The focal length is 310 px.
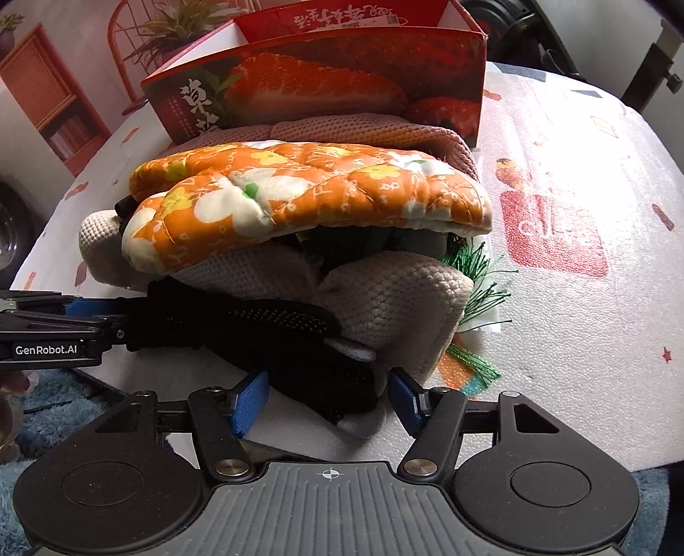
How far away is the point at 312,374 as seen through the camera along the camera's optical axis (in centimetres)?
16.8

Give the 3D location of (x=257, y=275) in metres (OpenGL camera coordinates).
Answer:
(-0.036, 0.012, -0.166)

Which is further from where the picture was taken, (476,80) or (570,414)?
(476,80)

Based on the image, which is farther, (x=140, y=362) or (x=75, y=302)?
(x=140, y=362)

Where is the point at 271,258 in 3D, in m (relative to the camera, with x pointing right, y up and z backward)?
(-0.028, 0.021, -0.162)

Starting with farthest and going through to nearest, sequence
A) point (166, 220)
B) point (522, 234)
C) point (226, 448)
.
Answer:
point (522, 234) → point (166, 220) → point (226, 448)

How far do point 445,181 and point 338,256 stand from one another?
0.064 metres

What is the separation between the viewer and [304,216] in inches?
4.64

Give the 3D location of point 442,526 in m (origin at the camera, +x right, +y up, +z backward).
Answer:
(0.019, -0.038, -0.040)

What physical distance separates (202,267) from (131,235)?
0.058 meters

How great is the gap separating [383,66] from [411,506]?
25.0 centimetres

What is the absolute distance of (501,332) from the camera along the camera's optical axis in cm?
18.0

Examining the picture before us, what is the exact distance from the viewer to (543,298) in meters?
0.183

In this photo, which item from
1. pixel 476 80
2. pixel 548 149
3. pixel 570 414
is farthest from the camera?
pixel 548 149

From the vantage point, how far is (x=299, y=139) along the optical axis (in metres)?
0.217

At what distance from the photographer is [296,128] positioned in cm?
21.6

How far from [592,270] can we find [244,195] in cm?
24.7

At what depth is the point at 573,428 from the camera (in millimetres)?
140

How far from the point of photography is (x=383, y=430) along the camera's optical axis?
170 mm

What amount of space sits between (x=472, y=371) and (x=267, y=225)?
142mm

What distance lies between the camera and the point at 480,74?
0.553 feet

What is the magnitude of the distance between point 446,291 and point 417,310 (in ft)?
0.057

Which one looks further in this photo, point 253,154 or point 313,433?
point 313,433
